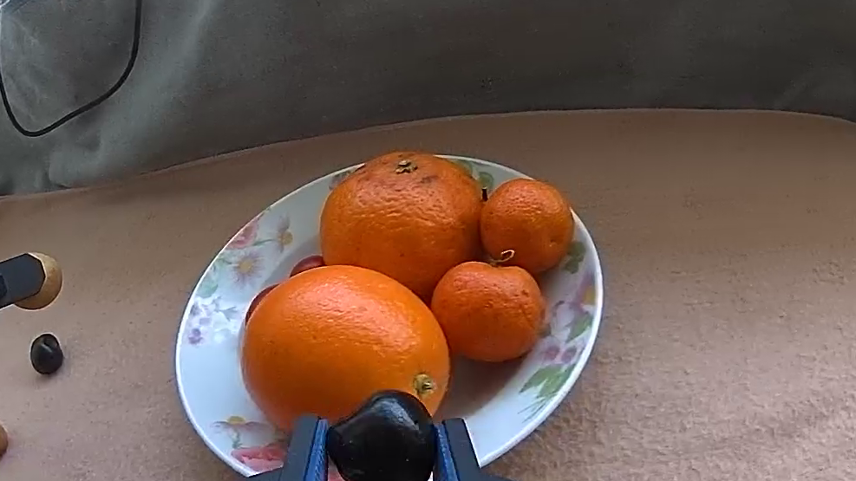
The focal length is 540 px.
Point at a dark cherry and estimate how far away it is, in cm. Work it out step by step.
Position in the image: (382, 448)
Opposite edges: (345, 478), (429, 417)
Apparent size = sqrt((429 - 345)**2 + (478 - 417)**2) = 104 px
True size ~ 2.3 cm
Depth = focal length * true size / apparent size = 540 * 2.3 / 104 = 11.9 cm
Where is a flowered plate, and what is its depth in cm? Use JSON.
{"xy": [502, 401], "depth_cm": 17.9}
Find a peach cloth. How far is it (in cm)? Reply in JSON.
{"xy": [801, 401], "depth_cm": 15.4}
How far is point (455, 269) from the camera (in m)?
0.192
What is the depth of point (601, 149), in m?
0.271
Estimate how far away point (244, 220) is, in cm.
33.3
